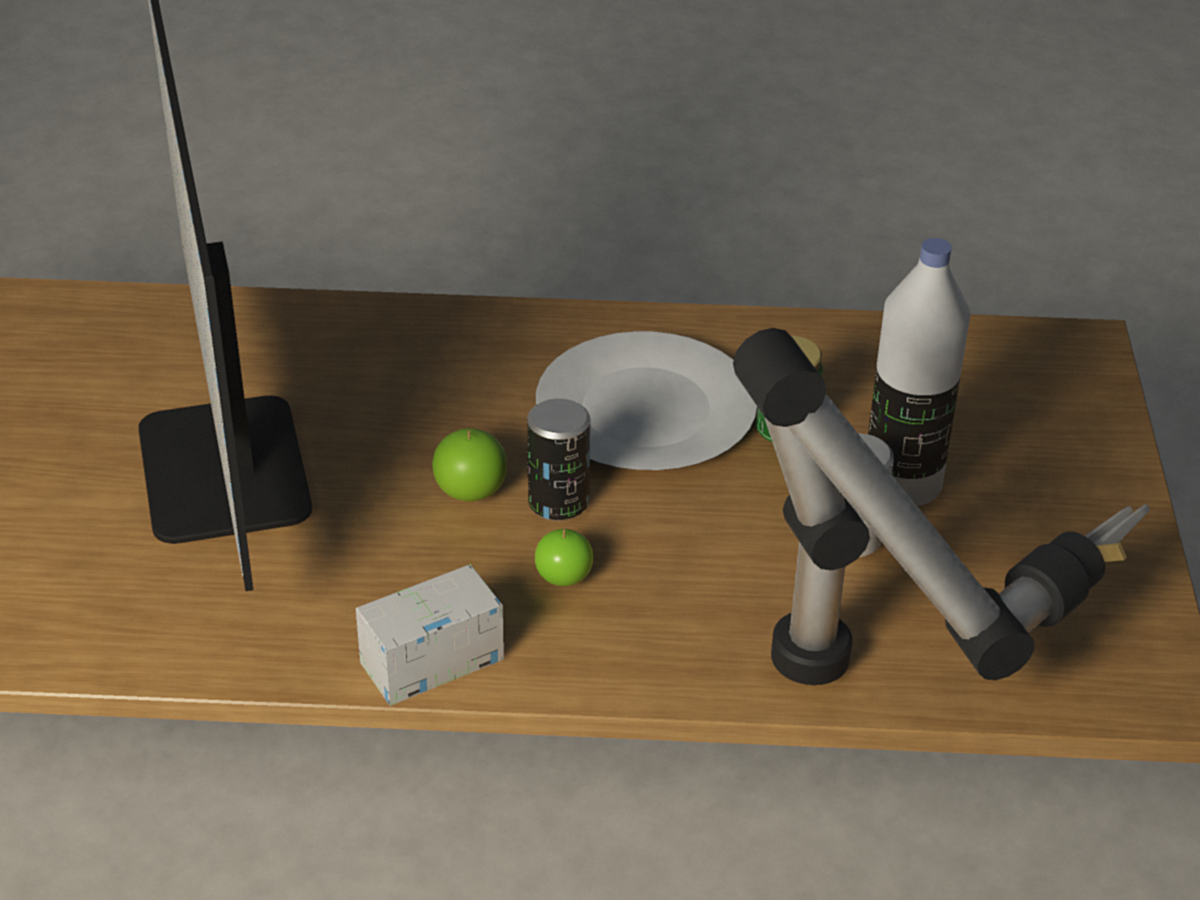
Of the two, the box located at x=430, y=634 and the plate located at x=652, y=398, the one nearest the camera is the box.
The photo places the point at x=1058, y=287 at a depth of 13 ft.
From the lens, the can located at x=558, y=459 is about 7 ft away.
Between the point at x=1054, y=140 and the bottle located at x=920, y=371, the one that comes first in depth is the bottle located at x=920, y=371.
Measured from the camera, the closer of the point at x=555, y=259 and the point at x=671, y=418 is the point at x=671, y=418.
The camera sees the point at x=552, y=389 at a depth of 8 ft.
